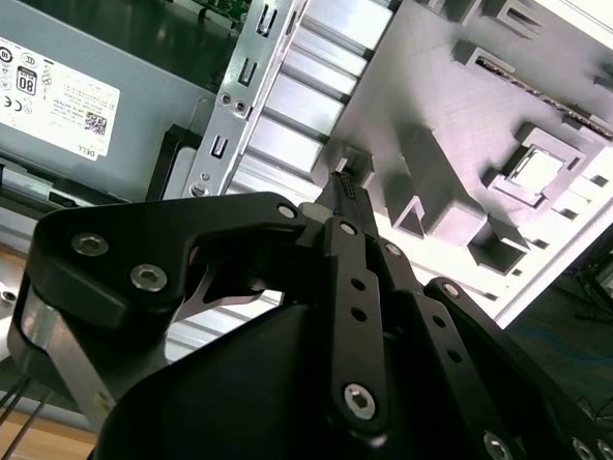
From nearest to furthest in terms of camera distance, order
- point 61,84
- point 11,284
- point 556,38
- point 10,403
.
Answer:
point 61,84, point 556,38, point 11,284, point 10,403

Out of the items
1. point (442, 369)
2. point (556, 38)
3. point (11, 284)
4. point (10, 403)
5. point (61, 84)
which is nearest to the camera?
point (442, 369)

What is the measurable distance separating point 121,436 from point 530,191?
39.0cm

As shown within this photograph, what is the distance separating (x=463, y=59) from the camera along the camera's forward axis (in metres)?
0.31

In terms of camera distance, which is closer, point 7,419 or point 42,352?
point 42,352

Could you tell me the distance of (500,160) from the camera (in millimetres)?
363

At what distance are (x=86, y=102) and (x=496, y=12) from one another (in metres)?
0.27

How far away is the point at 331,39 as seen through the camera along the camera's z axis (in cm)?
32.3

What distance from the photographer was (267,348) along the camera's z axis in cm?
7.7

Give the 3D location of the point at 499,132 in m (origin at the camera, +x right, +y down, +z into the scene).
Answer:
(0.167, -0.085, 0.349)

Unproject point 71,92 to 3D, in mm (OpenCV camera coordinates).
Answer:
(-113, -66, 197)

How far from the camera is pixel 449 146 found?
359mm

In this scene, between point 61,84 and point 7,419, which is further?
point 7,419

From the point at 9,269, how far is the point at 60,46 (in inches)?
13.44

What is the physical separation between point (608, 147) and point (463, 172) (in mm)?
114

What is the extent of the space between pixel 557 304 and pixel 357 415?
1.78 m

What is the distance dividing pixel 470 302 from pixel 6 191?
0.23 m

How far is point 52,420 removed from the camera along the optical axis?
0.65m

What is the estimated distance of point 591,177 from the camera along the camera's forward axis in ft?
1.23

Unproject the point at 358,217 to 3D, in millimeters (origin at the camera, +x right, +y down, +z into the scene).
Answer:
(19, -5, 145)

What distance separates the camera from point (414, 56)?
1.054ft

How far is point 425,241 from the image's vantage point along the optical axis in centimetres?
42.2

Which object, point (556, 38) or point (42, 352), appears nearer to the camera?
point (42, 352)
